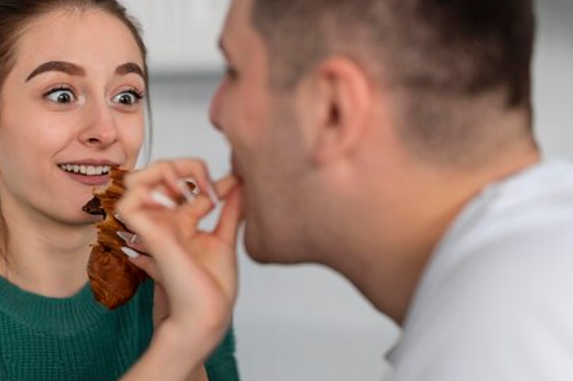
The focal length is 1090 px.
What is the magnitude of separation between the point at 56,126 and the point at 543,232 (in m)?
0.70

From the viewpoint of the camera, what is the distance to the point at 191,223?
95 cm

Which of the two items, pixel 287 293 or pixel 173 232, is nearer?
pixel 173 232

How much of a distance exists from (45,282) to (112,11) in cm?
34

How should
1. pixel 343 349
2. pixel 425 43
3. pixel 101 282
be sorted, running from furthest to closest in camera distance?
pixel 343 349 > pixel 101 282 > pixel 425 43

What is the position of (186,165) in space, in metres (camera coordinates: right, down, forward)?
(-0.09, -0.02, 1.00)

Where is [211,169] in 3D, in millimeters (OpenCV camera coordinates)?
(-168, -47, 2436)

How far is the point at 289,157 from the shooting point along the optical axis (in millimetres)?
856

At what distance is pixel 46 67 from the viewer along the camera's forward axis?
1.26 metres

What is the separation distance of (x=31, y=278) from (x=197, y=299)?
0.49 metres

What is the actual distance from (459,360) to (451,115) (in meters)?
0.24

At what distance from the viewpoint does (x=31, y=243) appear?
4.30 feet

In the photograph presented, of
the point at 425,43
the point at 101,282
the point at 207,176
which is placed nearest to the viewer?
the point at 425,43

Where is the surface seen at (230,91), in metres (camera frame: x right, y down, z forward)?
(-0.05, -0.08, 0.89)

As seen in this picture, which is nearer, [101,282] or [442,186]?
[442,186]

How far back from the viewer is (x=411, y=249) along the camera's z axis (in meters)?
0.85

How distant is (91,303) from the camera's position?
133 cm

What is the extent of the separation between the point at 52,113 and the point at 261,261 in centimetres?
44

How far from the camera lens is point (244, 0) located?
0.87 m

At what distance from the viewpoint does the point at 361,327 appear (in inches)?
87.4

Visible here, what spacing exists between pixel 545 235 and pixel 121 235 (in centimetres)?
56

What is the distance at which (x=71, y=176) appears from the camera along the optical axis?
1.26 m

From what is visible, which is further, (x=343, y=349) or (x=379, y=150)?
(x=343, y=349)
